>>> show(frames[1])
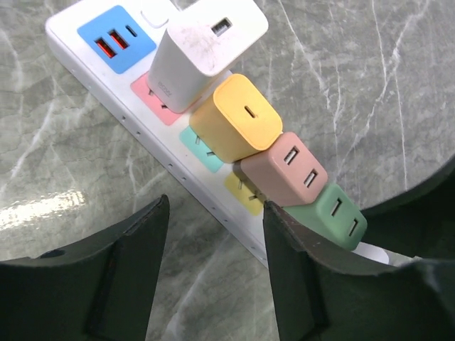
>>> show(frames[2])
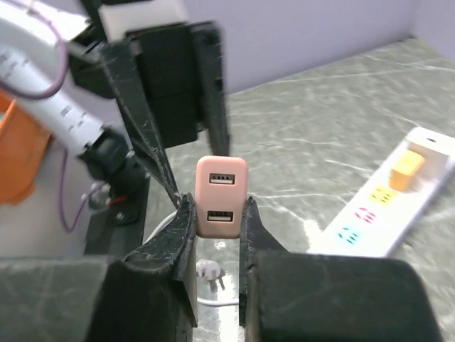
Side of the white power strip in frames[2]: right.
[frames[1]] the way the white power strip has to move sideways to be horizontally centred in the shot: right.
